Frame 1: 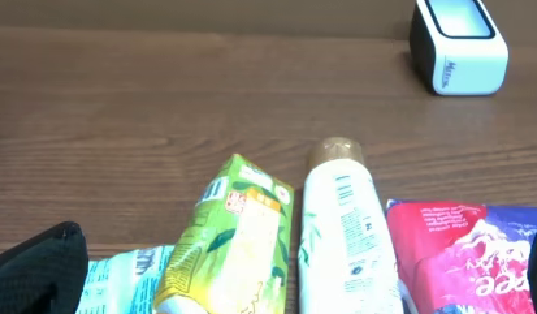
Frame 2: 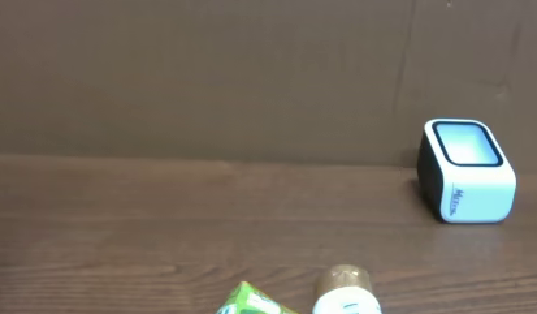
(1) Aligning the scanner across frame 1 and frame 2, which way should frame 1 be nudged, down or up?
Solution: Down
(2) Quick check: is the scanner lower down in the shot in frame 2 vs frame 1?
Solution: Yes
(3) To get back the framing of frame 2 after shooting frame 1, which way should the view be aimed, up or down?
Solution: Up
